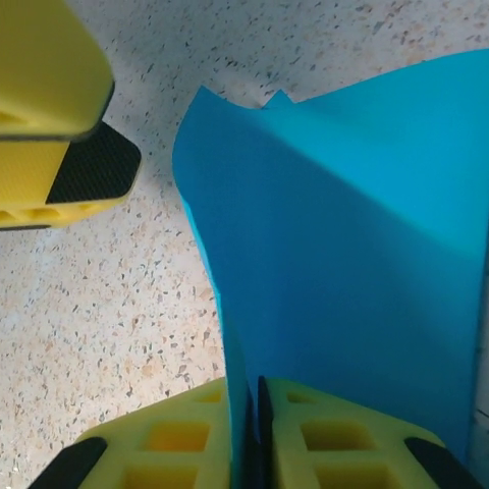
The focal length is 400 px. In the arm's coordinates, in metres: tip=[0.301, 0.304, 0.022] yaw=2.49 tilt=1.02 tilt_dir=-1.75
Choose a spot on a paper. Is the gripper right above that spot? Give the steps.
Paper: pixel (359, 233)
Going straight down, the gripper lands at: (286, 398)
Gap right in the image ≈ 0.027 m
Gap up in the image ≈ 0.037 m
Image right, in the arm's axes = (cos(yaw), sin(yaw)) = (cos(2.49), sin(2.49)) = (-0.795, 0.606)
Image up, in the arm's axes = (-sin(yaw), cos(yaw)) = (-0.606, -0.795)
Move = gap right × image right + gap up × image up = 0.027 × (-0.795, 0.606) + 0.037 × (-0.606, -0.795) = (-0.044, -0.013) m
Goal = tip + move = (0.301, 0.304) + (-0.044, -0.013) = (0.257, 0.291) m
Distance to move = √((-0.044)² + (-0.013)²) = 0.046 m
Lined up (within 0.02 m)? 0.046 ≥ 0.02, so no
